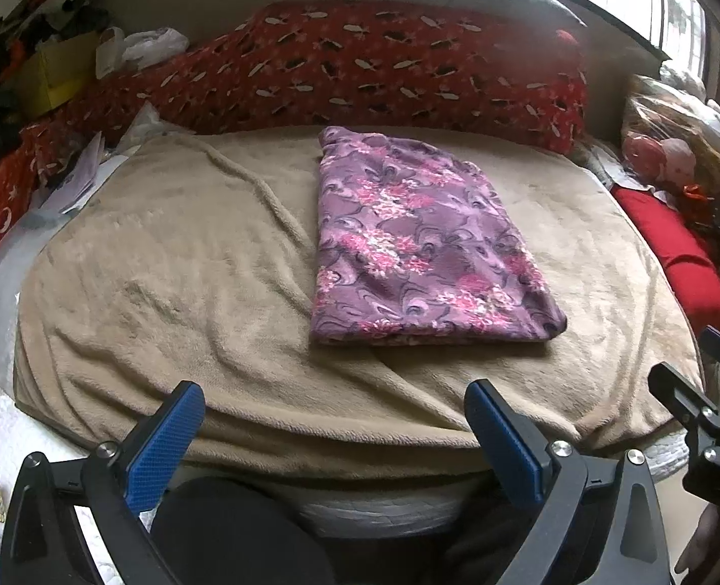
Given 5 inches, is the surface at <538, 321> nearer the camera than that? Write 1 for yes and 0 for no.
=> 0
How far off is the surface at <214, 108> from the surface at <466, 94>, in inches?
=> 21.5
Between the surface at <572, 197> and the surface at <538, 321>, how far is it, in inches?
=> 12.6
